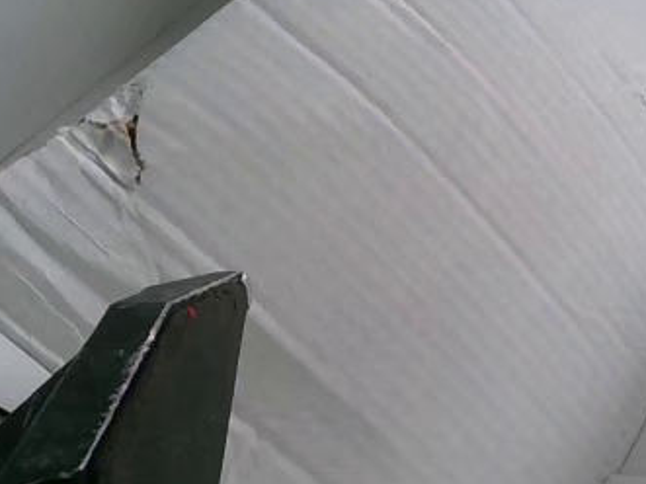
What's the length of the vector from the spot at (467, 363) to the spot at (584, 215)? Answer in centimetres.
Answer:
Best guess: 5.3 cm.
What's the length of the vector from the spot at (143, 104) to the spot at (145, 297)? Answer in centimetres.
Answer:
Best guess: 8.9 cm.
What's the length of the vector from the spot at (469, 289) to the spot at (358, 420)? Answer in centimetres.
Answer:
Best guess: 4.0 cm.
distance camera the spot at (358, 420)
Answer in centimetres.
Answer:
The depth is 15.8 cm.
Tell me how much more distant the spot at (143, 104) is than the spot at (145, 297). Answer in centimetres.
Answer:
Around 8.0 cm, I think.
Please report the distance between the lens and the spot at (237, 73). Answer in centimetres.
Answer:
That's 17.3 cm.
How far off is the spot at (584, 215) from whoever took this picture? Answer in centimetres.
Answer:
That's 19.1 cm.
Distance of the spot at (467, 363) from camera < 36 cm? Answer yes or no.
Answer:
Yes.
